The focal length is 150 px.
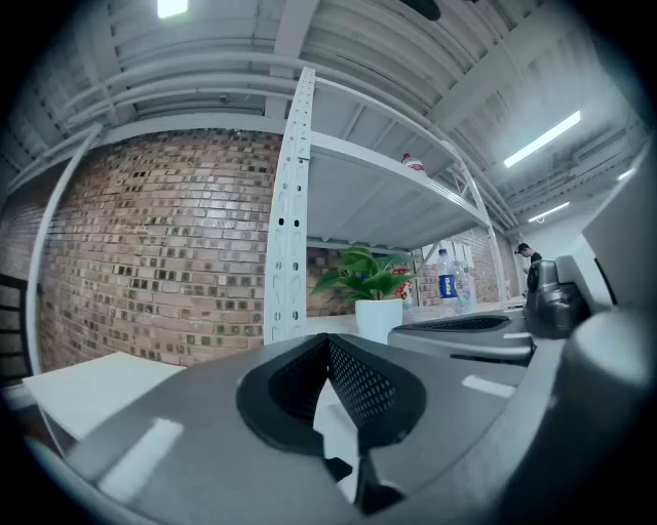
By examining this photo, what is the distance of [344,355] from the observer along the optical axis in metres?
0.084

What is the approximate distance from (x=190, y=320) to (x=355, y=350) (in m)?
0.872

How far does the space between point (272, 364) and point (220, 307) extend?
78.1 centimetres

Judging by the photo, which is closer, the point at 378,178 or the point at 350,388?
the point at 350,388

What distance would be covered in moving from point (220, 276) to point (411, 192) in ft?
2.919

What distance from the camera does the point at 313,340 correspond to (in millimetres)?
97

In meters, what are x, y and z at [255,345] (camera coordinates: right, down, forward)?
(-0.359, 0.413, 0.654)

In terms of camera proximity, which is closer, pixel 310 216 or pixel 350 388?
pixel 350 388

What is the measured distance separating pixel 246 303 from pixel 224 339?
8.45 inches

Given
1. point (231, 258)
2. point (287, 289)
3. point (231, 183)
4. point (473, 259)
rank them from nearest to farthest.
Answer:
point (287, 289) < point (231, 258) < point (231, 183) < point (473, 259)

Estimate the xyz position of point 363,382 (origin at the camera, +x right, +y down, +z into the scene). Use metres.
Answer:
(0.018, 0.063, 0.066)

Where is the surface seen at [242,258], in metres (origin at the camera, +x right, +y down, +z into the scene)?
(-0.442, -0.007, 0.733)

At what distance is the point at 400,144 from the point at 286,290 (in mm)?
916

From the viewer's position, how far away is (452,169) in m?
1.620

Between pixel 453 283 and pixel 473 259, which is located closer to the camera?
pixel 453 283

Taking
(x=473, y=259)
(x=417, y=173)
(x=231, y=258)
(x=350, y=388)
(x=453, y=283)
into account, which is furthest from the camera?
(x=473, y=259)

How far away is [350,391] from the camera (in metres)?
0.075

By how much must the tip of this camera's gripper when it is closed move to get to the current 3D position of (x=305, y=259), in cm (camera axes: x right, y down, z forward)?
(-3.8, -5.4, 8.5)

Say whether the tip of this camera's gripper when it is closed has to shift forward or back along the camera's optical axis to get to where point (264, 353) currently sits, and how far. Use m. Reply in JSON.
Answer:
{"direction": "back", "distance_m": 0.035}

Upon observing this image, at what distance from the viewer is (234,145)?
0.854 metres

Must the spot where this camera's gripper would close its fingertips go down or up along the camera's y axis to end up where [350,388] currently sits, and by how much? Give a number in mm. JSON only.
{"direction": "down", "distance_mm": 22}

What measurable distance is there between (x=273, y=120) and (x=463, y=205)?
5.049 feet

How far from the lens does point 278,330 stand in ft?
0.537

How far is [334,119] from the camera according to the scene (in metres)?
0.557

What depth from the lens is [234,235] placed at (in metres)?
0.743

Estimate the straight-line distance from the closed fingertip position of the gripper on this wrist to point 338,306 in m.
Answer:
0.773

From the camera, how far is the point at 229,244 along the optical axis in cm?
72.3
